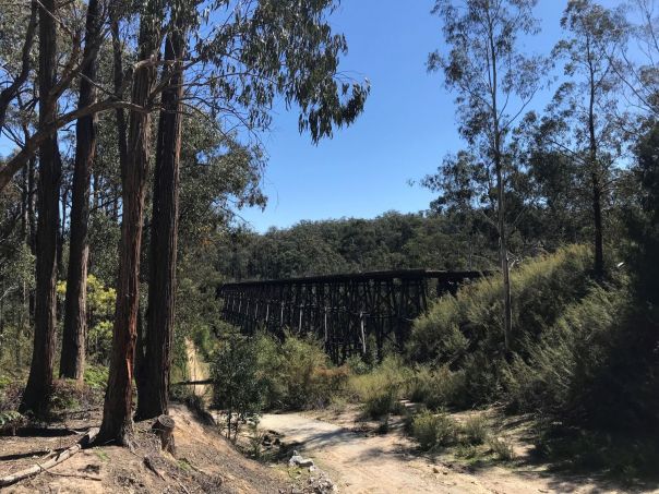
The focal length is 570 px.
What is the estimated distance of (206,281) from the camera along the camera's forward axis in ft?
84.5

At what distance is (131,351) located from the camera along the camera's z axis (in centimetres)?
516

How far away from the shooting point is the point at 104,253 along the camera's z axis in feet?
55.6

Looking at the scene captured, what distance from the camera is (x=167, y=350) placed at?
698 cm

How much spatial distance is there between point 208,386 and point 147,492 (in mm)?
7345

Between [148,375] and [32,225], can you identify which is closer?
[148,375]

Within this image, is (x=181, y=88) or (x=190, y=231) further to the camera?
(x=190, y=231)

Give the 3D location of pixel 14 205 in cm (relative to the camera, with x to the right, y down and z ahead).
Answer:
(-1370, -180, 2494)

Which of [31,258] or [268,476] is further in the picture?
[31,258]

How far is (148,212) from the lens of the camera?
15.0 meters

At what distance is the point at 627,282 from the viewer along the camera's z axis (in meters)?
9.95

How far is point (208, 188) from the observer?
52.0 feet

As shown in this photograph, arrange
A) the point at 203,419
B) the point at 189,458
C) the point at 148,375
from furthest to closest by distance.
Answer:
the point at 203,419 → the point at 148,375 → the point at 189,458

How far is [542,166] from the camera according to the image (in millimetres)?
16297

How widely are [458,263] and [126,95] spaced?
38509 millimetres

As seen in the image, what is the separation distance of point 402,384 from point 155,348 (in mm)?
8759

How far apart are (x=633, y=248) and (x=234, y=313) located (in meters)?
49.1

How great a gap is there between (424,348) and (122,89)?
14.8m

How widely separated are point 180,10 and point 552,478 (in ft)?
22.8

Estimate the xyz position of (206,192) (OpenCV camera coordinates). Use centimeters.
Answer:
(-339, -151, 1582)

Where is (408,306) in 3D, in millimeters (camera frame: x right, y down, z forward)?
(3418, 2593, 24766)

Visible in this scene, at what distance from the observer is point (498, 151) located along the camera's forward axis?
590 inches

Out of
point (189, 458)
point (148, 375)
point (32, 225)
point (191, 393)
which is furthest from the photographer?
point (32, 225)
